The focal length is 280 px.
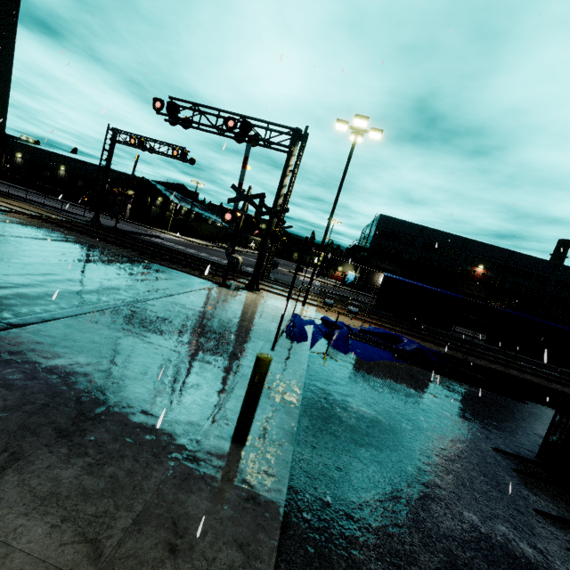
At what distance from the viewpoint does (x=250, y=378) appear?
12.1 feet

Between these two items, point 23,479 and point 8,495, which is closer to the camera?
point 8,495

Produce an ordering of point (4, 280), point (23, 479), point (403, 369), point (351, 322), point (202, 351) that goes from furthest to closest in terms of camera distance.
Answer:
point (351, 322) > point (403, 369) > point (4, 280) > point (202, 351) > point (23, 479)

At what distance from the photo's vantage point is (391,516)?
138 inches

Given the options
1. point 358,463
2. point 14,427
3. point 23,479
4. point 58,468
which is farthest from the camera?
point 358,463

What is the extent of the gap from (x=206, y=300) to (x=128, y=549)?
874 centimetres

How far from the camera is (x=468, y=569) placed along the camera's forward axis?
10.2 ft

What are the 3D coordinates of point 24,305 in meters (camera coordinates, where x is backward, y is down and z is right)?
(-6.38, 0.47, -5.83)

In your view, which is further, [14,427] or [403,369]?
[403,369]

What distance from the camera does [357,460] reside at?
436 centimetres

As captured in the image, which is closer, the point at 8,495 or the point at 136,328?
the point at 8,495

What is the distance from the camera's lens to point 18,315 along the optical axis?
5863 mm

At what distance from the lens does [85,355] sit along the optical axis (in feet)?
15.3

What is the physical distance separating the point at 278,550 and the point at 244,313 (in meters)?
8.12

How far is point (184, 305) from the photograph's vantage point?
360 inches

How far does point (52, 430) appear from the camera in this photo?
3074 millimetres

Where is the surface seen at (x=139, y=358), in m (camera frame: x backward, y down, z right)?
(-5.10, 1.31, -2.60)

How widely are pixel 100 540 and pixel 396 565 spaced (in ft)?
9.20

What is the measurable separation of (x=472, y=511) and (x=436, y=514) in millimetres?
703

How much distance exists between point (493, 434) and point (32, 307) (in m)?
11.2

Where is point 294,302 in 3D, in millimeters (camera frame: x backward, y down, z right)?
(-16391, 999, 538)

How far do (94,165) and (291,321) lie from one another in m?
58.5

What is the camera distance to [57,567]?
199 centimetres
